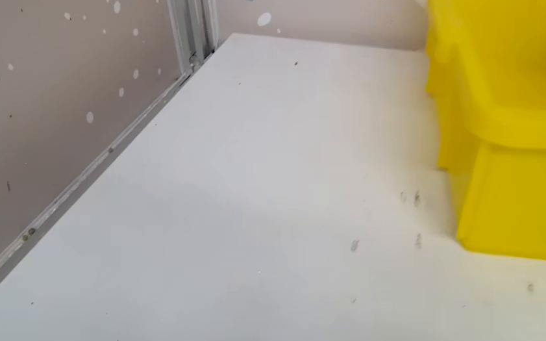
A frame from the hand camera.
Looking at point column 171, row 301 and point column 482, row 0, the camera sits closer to point column 171, row 301.
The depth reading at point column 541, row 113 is 199 mm.
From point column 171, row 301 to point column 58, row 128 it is 213 mm.
